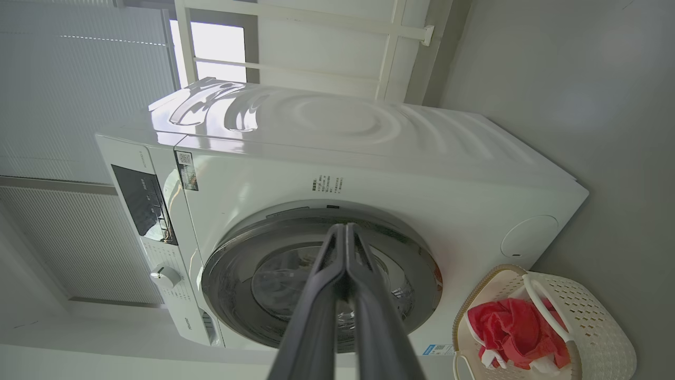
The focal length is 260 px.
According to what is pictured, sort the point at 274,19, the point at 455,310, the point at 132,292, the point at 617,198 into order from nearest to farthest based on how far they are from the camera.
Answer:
the point at 617,198 → the point at 455,310 → the point at 274,19 → the point at 132,292

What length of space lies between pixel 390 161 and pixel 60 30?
1.67 m

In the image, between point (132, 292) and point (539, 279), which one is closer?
point (539, 279)

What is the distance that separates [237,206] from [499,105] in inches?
27.39

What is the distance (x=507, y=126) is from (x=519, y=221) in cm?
31.6

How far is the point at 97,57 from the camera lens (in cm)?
118.1

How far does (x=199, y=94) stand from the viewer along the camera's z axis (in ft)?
1.77

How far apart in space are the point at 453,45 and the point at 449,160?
692 millimetres

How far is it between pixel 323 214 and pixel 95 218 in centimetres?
206.2

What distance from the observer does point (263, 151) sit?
38.2 centimetres

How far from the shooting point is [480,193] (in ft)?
1.33

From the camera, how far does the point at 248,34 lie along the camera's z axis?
1.02 meters

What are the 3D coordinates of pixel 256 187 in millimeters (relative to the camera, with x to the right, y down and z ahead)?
(-119, -3, 396)

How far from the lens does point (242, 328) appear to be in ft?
1.69

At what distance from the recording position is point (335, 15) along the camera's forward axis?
94.9 cm

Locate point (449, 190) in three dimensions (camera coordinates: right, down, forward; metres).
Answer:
(0.179, 0.003, 0.400)

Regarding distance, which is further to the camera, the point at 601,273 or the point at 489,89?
the point at 489,89

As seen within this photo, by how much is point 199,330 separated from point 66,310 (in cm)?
235.5

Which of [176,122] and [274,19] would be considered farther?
[274,19]

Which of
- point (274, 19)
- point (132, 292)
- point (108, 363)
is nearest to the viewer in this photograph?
point (274, 19)

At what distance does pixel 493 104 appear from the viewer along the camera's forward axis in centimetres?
70.1

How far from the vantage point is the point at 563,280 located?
0.40m

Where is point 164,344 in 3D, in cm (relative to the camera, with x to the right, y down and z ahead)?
(-121.7, 111.8, 182.8)
